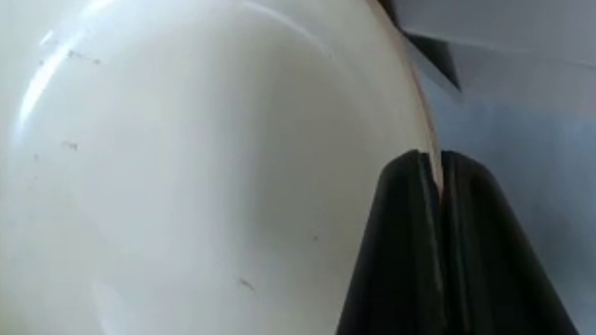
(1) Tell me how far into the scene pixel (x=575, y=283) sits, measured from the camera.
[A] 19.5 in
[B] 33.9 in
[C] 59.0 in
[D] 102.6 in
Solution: [B] 33.9 in
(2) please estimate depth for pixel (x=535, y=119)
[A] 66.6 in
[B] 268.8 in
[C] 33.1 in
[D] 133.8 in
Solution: [C] 33.1 in
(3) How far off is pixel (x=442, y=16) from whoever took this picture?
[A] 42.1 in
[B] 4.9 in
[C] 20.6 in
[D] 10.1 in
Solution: [C] 20.6 in
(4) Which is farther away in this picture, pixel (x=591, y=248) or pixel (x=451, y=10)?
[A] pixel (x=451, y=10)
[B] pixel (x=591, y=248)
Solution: [B] pixel (x=591, y=248)
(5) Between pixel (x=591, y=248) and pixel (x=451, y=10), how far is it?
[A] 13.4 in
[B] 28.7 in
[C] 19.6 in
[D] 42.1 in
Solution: [C] 19.6 in
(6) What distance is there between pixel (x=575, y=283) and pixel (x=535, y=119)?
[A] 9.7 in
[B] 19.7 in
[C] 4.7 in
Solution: [A] 9.7 in
